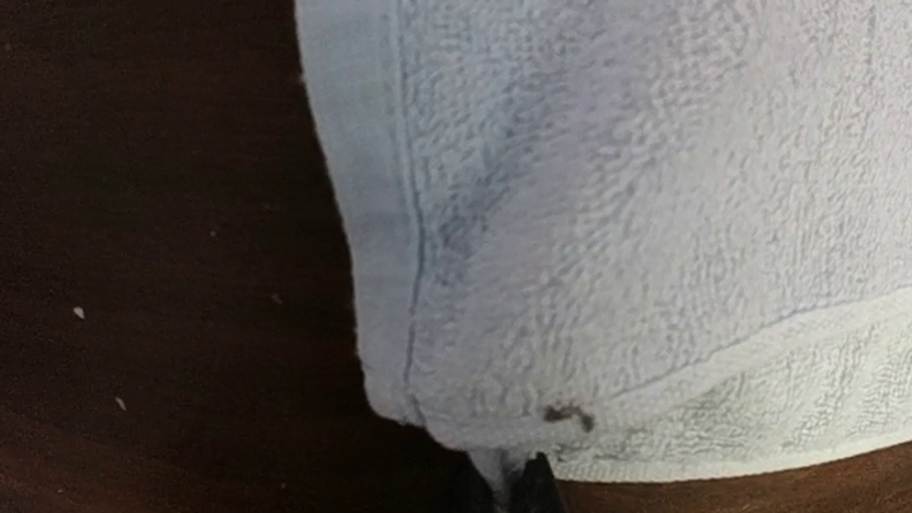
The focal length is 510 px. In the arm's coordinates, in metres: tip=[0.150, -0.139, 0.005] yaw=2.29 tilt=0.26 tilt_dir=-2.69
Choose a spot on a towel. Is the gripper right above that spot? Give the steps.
Towel: at (637, 82)
Spot straight below the gripper: (501, 475)
Gap right in the picture ≈ 0.020 m
Gap up in the picture ≈ 0.076 m
Picture right, in the arm's axes = (cos(yaw), sin(yaw)) = (cos(2.29), sin(2.29)) = (-0.659, 0.752)
Picture up, in the arm's axes = (-sin(yaw), cos(yaw)) = (-0.752, -0.659)
Move = gap right · picture right + gap up · picture up = 0.020 · (-0.659, 0.752) + 0.076 · (-0.752, -0.659) = (-0.070, -0.035) m
New position = tip + move = (0.150, -0.139) + (-0.070, -0.035) = (0.080, -0.174) m
Distance to move = √((-0.070)² + (-0.035)²) = 0.078 m
Lined up (within 0.02 m)? 0.078 ≥ 0.02, so no
